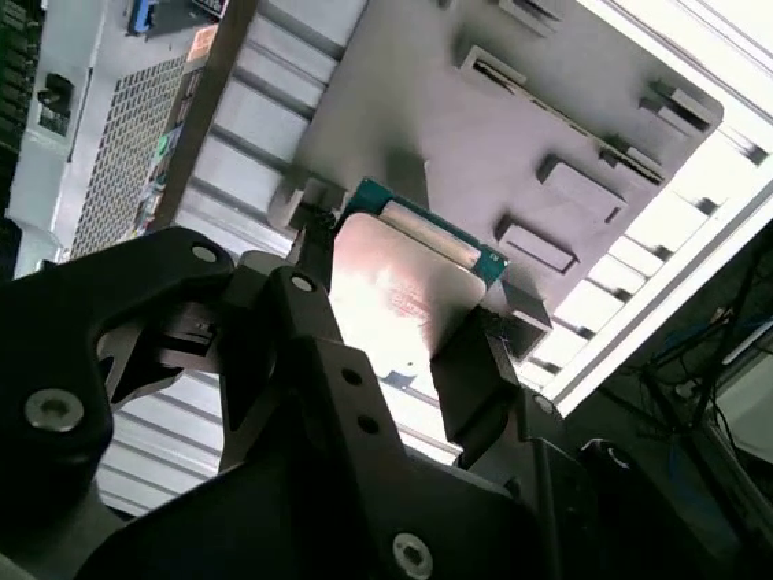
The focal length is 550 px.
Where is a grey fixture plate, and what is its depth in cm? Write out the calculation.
Pixel: (488, 151)
Edge pixels: (331, 84), (662, 186)
Size in pixels = sqrt((662 - 331)^2 + (186 - 84)^2) = 346 px
Actual size ≈ 21.0 cm
Distance from the camera = focal length * actual size / size in pixels = 550 * 21.0 / 346 = 33.4 cm
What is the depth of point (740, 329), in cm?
116.2
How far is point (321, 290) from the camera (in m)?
0.112
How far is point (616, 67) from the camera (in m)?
0.314
